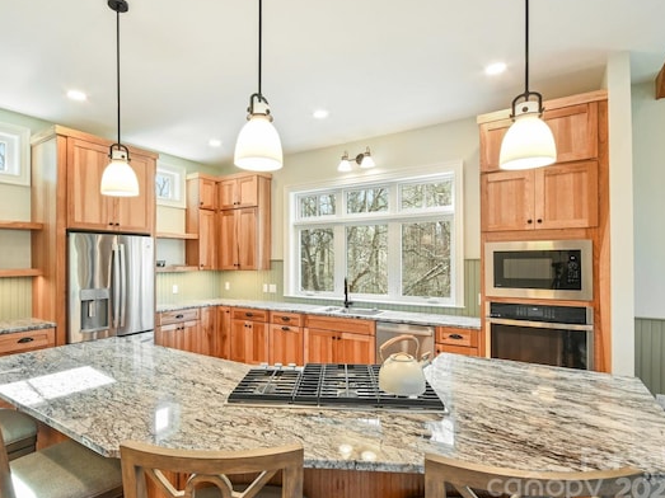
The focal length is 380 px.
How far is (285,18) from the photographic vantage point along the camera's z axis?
223cm

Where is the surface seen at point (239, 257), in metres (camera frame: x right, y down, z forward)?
(-1.30, 0.12, 5.13)

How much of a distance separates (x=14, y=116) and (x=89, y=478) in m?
3.67

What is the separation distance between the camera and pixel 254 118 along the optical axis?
1.59 meters

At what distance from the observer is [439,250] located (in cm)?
417

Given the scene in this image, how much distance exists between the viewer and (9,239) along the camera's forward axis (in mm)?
3388

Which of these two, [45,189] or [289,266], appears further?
[289,266]

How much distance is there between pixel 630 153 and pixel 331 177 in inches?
114

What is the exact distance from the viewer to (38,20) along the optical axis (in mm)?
2141

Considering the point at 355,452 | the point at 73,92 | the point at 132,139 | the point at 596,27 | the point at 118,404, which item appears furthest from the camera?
the point at 132,139

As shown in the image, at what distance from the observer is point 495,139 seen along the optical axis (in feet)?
10.7

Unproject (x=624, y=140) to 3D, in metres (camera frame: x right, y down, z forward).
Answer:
(2.00, -0.75, 2.76)

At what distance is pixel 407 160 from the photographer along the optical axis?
4.28 metres

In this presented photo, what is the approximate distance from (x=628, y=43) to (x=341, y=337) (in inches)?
127

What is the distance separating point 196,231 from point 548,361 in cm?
424

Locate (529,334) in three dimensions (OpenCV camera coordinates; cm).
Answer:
(152, 67, 305)

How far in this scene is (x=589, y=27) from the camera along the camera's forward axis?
8.04 ft

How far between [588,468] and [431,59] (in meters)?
2.58

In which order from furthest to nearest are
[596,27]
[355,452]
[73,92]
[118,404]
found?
[73,92], [596,27], [118,404], [355,452]

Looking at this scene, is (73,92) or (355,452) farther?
(73,92)

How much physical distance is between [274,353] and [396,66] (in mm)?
3215

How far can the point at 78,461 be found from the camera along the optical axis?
1.39 m
